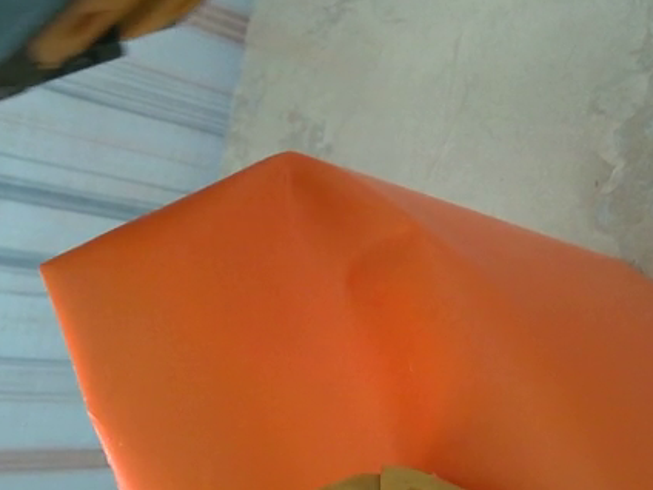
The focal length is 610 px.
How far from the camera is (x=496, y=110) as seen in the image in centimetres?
31.1

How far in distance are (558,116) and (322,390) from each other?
209 mm

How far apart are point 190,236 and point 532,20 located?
239mm

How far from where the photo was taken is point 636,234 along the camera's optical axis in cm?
23.0

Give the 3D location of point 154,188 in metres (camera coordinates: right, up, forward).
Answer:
(-0.189, 0.061, 0.696)

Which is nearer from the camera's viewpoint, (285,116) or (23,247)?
(285,116)

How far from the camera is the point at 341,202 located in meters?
0.130

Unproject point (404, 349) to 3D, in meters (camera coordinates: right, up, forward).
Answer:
(0.015, -0.020, 0.114)

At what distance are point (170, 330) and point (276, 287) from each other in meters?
0.024

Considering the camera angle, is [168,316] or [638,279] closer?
[168,316]

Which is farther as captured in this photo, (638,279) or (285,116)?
(285,116)

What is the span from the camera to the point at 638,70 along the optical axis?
0.241 m

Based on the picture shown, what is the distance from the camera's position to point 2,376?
66.8 cm

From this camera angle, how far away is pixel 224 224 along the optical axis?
0.132 m

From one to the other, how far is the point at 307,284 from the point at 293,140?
40.7 cm

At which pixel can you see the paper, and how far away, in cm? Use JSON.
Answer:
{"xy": [354, 361], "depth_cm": 11.7}

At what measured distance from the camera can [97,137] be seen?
66.3cm

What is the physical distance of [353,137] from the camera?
0.434 meters
